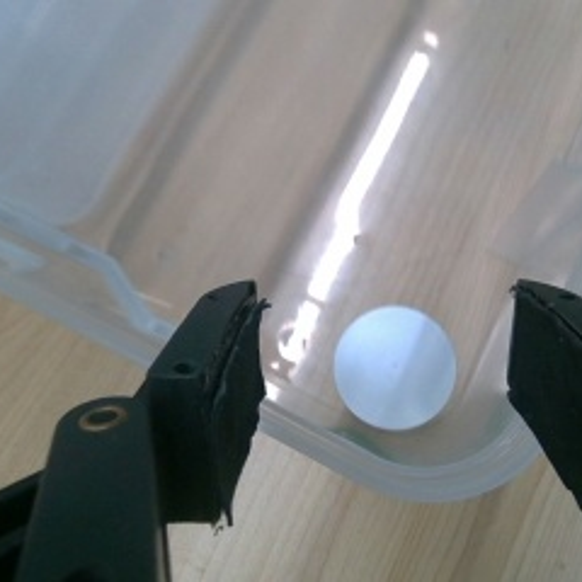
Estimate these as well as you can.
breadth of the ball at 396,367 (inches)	2.0
